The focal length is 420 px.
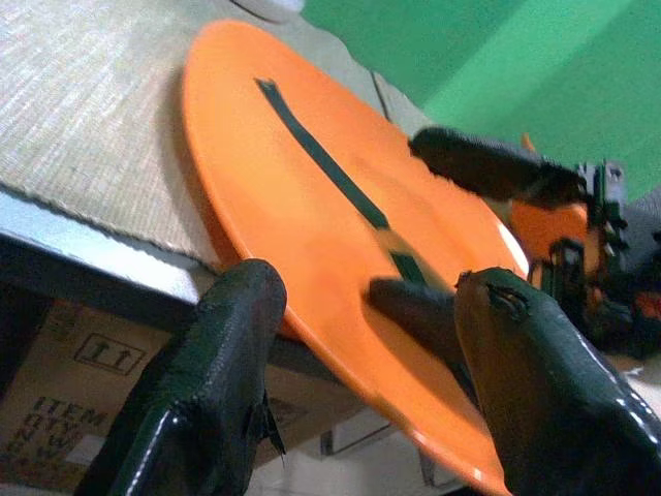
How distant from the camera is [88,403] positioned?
1.455 ft

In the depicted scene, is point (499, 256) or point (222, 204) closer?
point (222, 204)

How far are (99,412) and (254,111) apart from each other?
1.420 feet

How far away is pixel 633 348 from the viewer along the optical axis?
141 millimetres

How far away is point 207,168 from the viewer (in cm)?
13.2

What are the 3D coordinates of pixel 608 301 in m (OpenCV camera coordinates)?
(0.093, 0.018, 0.143)

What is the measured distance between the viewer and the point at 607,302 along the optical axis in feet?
0.470

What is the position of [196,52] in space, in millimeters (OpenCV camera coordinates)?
(-53, -76, 162)

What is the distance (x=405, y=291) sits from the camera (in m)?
0.145

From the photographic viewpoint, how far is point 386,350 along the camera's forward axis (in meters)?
0.135

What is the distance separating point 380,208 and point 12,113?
0.152 meters

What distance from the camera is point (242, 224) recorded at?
0.128 meters

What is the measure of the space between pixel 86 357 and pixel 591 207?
0.406m

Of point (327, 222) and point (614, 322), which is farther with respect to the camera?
point (327, 222)

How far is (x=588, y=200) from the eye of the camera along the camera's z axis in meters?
0.175

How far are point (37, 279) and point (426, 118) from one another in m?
0.420
